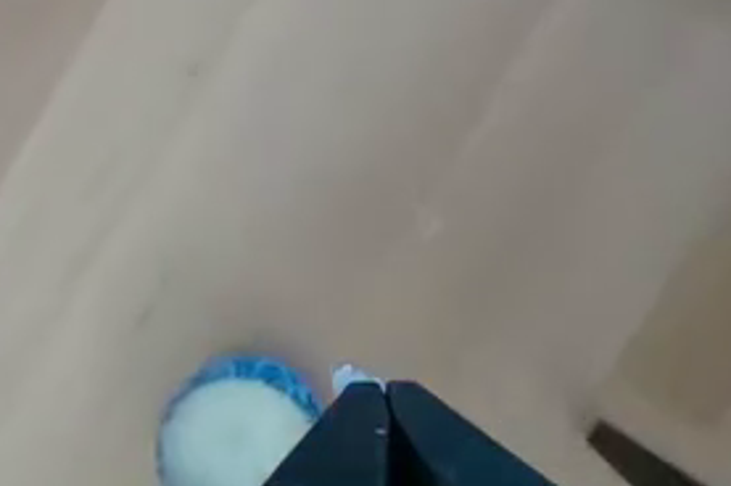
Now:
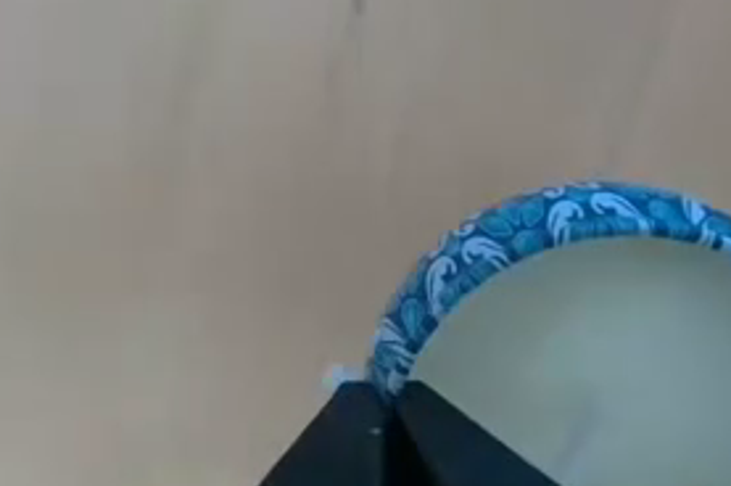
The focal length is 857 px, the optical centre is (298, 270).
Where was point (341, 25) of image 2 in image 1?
[154, 284]
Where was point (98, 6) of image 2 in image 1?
[31, 243]
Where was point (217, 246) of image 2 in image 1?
[60, 382]
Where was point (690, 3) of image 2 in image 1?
[353, 321]
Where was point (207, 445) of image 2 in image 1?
out of view
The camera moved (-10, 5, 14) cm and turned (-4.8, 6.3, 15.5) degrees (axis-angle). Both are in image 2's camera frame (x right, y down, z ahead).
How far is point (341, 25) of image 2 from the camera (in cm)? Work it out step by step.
Same point in image 1: (154, 284)
Lens distortion: small
With the camera's turn undone = (154, 284) rotated by (4.8, -6.3, -15.5) degrees = (55, 264)
Shift in x = 55 - 341 = -286 px
Pixels from centre = 55 - 298 = -243 px
Depth = (focal length * move right - pixels from centre * move ahead) / shift = (857 * (-10) - (-243) * 14) / (-286) = (-8570 - (-3402)) / (-286) = -5168 / (-286) = 18.1 cm
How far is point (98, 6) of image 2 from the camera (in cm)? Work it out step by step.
Same point in image 1: (31, 243)
Lens distortion: small
With the camera's turn undone = (31, 243) rotated by (4.8, -6.3, -15.5) degrees = (-84, 258)
Shift in y = 258 - 6 = 252 px
Pixels from centre = 258 - 270 = -12 px
Depth = (focal length * move down - pixels from centre * move ahead) / shift = (857 * 5 - (-12) * 14) / 252 = (4285 - (-168)) / 252 = 4453 / 252 = 17.7 cm
